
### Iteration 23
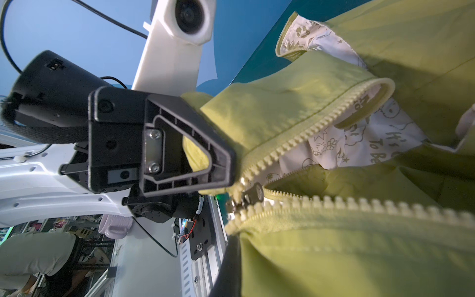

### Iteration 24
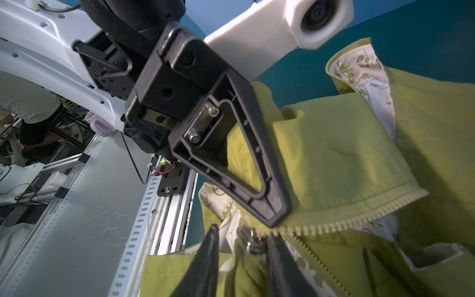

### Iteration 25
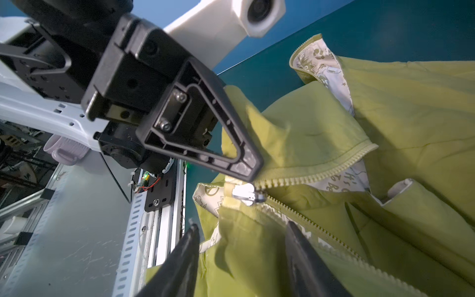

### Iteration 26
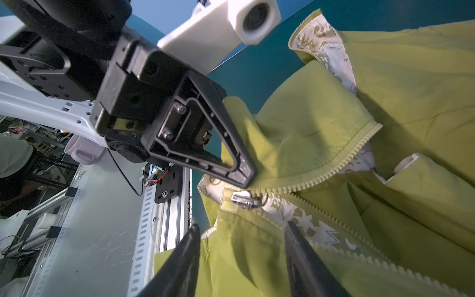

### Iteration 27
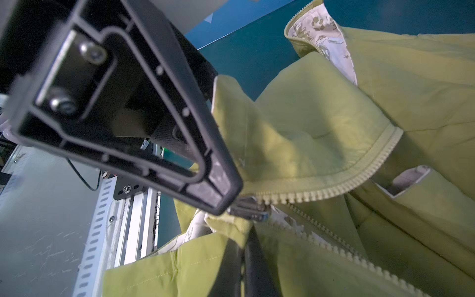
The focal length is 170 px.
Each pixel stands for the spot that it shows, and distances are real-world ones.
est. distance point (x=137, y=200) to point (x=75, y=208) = 15.6 centimetres
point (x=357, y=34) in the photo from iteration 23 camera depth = 21.9 centimetres
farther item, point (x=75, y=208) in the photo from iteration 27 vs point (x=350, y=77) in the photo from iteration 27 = point (x=75, y=208) in the photo from iteration 27
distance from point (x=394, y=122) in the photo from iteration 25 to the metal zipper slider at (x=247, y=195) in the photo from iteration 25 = 21.9 centimetres
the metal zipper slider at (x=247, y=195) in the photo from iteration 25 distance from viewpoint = 10.7 centimetres
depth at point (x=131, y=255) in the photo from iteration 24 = 32.1 centimetres
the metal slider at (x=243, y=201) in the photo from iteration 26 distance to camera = 11.4 centimetres
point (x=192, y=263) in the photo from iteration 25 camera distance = 7.8 centimetres
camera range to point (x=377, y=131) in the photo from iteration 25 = 21.4 centimetres
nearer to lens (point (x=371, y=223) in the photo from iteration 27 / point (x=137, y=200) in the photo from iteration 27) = point (x=371, y=223) in the photo from iteration 27
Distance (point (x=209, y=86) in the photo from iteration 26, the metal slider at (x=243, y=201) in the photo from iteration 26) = 7.8 centimetres
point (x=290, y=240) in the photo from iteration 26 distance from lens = 7.7 centimetres
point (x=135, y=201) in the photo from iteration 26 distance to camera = 41.6 centimetres
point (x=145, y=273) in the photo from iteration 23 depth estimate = 44.9 centimetres
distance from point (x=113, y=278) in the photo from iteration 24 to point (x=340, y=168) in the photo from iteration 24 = 42.7 centimetres
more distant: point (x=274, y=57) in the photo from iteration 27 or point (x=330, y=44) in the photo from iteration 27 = point (x=274, y=57) in the photo from iteration 27
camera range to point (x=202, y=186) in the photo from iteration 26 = 32.0 centimetres
